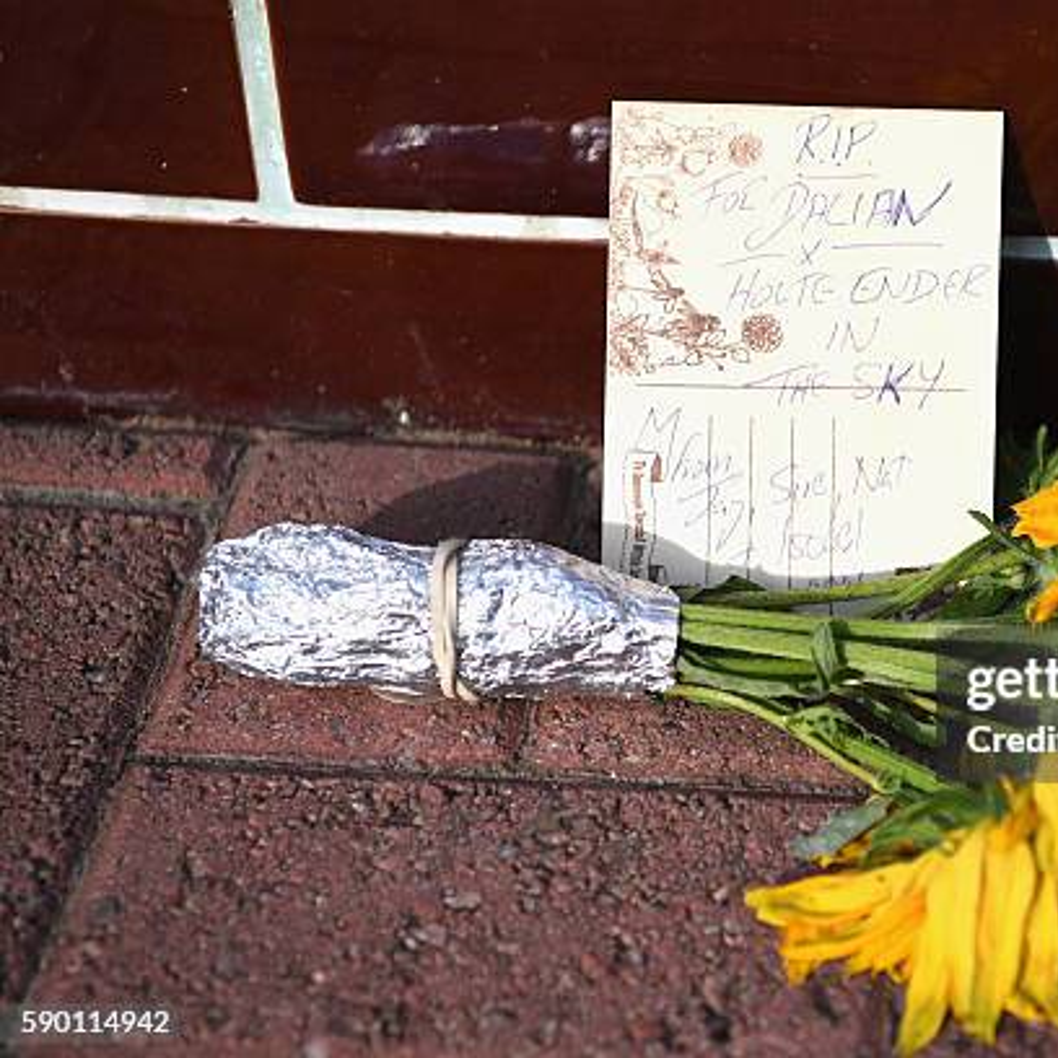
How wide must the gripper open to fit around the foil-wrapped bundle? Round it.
around 4 cm
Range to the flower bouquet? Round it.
around 94 cm
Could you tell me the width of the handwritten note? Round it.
around 12 cm
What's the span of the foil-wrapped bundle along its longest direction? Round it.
around 14 cm
